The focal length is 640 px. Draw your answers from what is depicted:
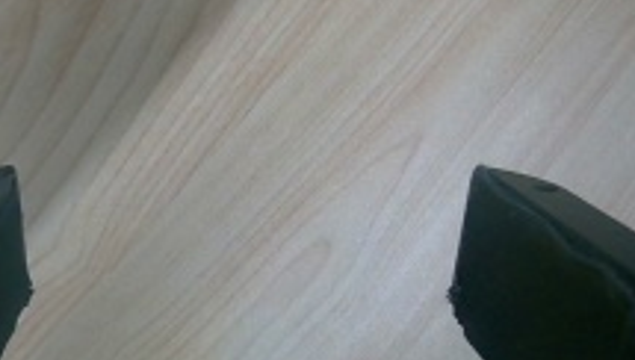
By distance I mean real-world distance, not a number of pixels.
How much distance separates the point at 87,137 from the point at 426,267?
0.394 feet

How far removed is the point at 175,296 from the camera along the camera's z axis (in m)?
0.199

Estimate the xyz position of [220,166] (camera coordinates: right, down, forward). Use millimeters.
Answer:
(-32, -4, 210)

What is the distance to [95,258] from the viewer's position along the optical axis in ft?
0.637

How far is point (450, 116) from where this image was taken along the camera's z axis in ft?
0.768

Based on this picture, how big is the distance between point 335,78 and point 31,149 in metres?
0.104

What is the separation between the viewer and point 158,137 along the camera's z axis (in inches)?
8.14

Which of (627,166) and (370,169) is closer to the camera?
(370,169)

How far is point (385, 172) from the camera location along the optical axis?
22.4 centimetres

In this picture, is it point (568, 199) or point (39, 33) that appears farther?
point (39, 33)

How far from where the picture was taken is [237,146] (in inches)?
8.39

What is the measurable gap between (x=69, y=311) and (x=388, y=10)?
14.9cm

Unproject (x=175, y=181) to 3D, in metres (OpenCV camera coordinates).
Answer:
(-0.046, 0.000, 0.205)

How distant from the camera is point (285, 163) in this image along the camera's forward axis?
8.50 inches

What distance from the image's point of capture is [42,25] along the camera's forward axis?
0.204 m

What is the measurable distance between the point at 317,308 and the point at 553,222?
0.419 feet

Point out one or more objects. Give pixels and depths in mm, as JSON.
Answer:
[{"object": "wooden table", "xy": [282, 95], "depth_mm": 220}]
